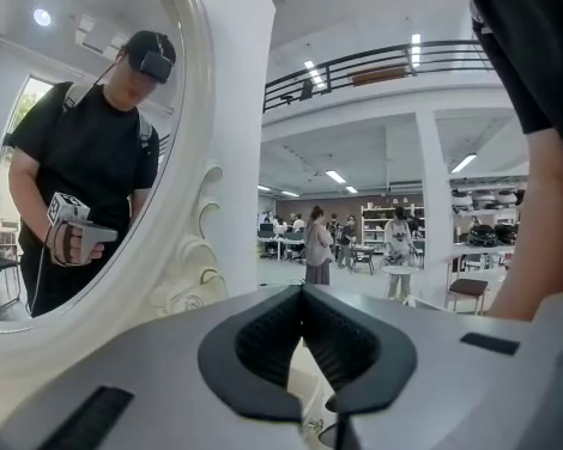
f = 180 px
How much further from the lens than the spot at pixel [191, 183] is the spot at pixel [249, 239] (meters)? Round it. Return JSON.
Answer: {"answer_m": 0.2}
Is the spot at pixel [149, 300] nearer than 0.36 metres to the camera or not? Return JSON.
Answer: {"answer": true}
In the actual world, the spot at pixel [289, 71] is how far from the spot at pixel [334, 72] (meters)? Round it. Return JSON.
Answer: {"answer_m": 1.9}
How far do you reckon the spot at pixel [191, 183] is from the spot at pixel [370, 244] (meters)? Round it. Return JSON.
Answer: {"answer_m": 4.8}
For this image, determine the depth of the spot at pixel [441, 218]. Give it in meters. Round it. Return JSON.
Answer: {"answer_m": 1.4}
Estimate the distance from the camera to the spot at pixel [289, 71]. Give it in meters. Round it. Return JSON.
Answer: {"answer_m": 3.3}
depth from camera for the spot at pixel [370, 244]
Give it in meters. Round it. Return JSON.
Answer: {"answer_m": 4.4}
